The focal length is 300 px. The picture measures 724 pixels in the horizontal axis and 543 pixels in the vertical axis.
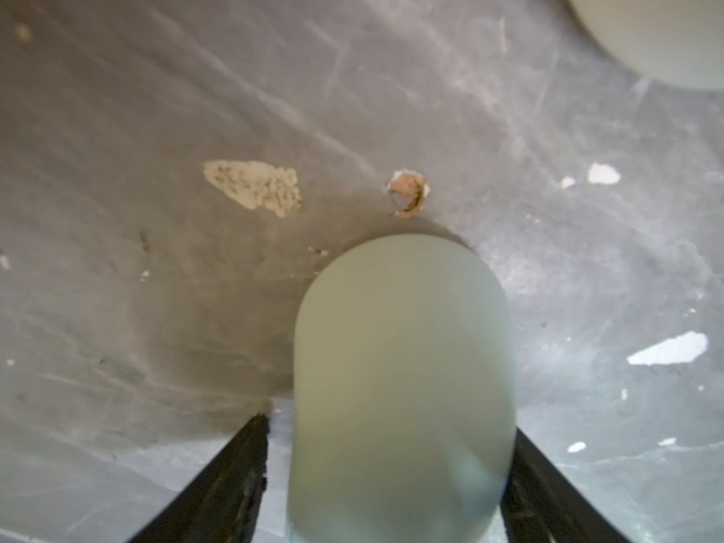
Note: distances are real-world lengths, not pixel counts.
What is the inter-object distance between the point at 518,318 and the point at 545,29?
0.224ft

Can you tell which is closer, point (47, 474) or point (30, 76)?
point (30, 76)

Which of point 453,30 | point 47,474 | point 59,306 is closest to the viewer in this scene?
point 453,30

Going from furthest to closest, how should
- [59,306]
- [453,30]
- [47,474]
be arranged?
[47,474] > [59,306] > [453,30]

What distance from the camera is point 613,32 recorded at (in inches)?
2.43

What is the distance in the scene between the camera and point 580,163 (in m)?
0.073

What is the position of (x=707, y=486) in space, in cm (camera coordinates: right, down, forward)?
(14.8, 8.6, 12.5)

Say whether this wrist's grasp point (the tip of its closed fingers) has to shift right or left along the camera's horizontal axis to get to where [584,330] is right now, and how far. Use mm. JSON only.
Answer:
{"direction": "right", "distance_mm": 65}

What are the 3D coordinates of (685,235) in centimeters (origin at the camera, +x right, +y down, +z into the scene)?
(9.1, -1.0, 8.1)

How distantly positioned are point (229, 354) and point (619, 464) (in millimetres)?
151

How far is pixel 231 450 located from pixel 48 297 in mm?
60

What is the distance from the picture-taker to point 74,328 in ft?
0.282

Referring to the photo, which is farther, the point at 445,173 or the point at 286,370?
the point at 286,370

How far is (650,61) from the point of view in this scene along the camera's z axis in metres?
0.064

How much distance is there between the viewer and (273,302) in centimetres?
8.5

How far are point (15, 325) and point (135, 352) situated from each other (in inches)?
1.15

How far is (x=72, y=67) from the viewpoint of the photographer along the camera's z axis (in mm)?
64

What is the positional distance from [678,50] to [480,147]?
0.047 meters

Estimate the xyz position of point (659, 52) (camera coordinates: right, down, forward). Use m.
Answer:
(0.067, -0.046, 0.063)

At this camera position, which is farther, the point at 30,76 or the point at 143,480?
the point at 143,480

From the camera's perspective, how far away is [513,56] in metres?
0.064

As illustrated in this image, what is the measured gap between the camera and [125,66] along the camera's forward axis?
6.4 centimetres

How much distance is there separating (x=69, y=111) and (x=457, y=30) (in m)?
0.084

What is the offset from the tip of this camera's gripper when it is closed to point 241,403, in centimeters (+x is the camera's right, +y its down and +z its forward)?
(-4.2, -0.9, 0.1)

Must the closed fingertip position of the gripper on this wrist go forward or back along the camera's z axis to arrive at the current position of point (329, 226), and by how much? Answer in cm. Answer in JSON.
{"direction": "back", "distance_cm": 1.9}

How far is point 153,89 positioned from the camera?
2.58 inches

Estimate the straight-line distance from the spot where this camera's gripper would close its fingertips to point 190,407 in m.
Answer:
0.058
